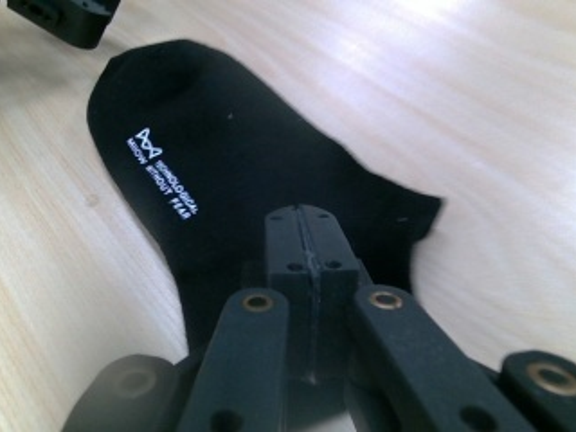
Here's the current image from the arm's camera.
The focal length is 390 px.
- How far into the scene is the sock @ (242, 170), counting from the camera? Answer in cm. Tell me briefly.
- The camera sees the sock @ (242, 170) at a depth of 15.4 cm.
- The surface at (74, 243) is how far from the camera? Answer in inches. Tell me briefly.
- The range from the camera to the surface at (74, 243) is 5.7 in.
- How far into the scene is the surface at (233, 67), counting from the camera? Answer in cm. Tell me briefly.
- The estimated depth of the surface at (233, 67) from the camera is 19.8 cm.
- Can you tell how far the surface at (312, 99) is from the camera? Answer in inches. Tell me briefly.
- The depth of the surface at (312, 99) is 7.6 in.
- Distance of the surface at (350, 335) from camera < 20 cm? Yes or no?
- Yes
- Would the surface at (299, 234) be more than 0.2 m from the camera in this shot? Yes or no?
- No
